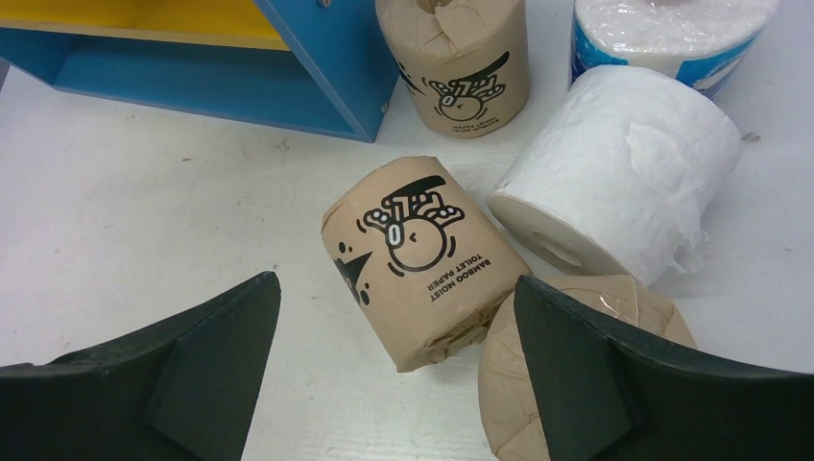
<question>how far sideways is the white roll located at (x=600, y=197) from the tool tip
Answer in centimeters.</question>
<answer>Right 10.5 centimetres.</answer>
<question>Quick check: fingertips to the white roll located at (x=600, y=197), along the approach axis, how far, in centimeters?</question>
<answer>6.9 centimetres.</answer>
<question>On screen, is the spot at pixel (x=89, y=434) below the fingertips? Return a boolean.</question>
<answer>True.</answer>
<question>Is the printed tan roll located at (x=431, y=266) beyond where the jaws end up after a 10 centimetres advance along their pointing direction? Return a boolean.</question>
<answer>False</answer>
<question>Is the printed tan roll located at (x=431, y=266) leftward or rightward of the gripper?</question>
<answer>Right.</answer>
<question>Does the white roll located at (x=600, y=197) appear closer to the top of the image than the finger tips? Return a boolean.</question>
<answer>True.</answer>
